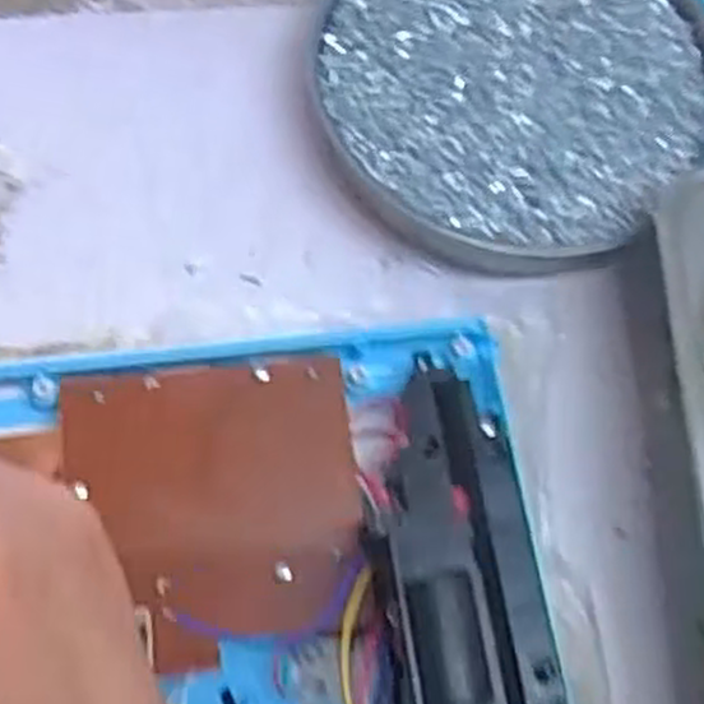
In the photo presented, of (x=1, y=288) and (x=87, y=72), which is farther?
(x=87, y=72)

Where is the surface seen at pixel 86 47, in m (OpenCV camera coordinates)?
(-0.093, -0.107, 0.348)

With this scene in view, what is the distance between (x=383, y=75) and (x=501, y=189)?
0.056 m

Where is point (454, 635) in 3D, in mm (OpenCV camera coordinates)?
(21, 59, 216)

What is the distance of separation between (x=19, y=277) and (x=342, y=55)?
12.9 centimetres

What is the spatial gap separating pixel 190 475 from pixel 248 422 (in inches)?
0.77

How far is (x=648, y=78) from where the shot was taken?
0.336m

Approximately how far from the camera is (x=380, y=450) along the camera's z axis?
0.877 ft

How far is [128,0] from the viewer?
1.169ft

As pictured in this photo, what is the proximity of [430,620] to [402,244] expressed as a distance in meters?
0.137

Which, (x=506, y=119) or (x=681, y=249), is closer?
(x=681, y=249)

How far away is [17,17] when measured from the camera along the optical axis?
1.148 ft

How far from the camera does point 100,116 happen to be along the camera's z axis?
33.8cm

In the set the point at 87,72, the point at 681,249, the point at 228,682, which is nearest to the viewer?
the point at 228,682

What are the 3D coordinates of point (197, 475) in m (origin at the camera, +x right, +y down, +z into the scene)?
(-0.039, 0.031, 0.256)

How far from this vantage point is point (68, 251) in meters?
0.319

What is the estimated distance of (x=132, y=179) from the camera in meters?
0.332

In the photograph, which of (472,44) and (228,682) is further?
(472,44)

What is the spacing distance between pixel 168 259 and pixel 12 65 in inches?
3.66

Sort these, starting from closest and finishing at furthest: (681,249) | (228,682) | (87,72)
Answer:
(228,682) < (681,249) < (87,72)

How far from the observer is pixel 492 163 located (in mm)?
325

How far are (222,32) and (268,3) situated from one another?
0.022 metres

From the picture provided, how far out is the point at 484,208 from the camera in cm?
32.0
